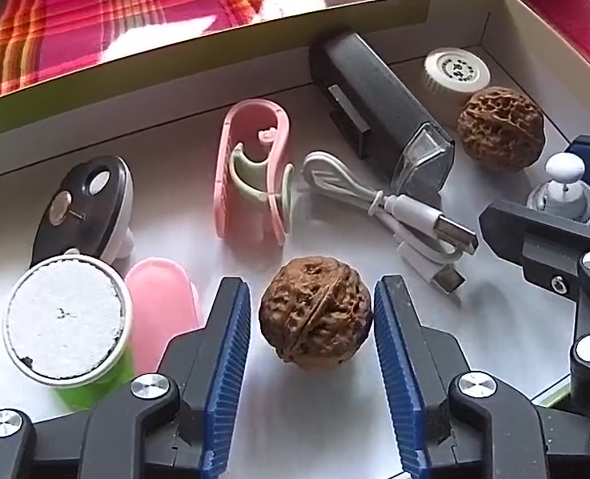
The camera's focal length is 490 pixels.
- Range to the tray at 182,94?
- Approx. 6.7 inches.
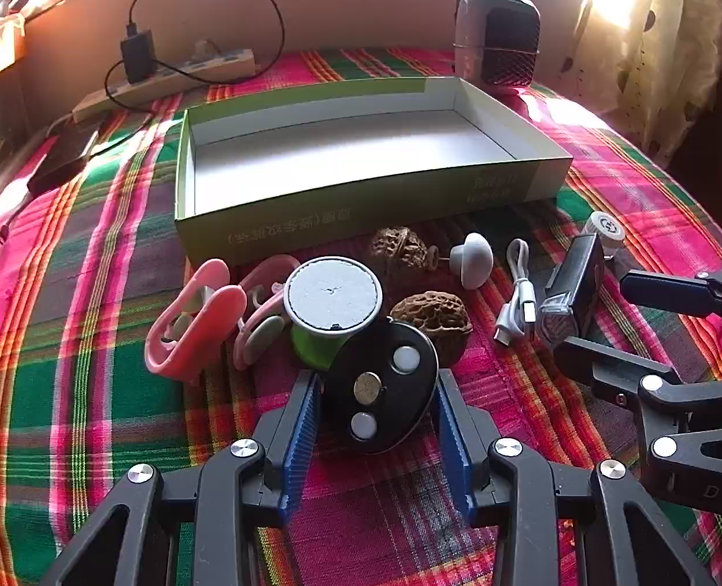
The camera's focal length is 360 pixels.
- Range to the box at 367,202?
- Approx. 6.6 inches.
